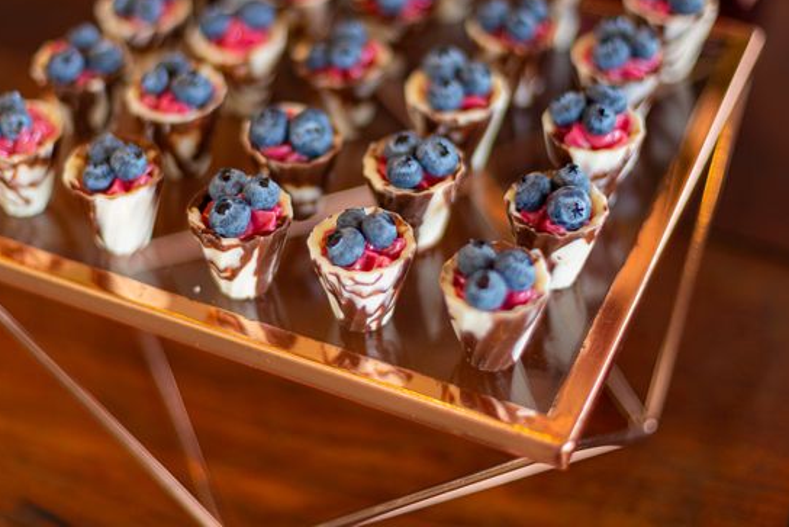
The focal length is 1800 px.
Compared to 0.051 m, is the cone with blueberries at [241, 230] wider?
Answer: No.
Checking: how far is the metal rod at [179, 418] from my camera right now, in meters? Leave out the unit.
Answer: 0.691
What distance is there between the cone with blueberries at [241, 230] and the metal rod at [179, 418], in meters? Leave out the unit.
Answer: 0.127
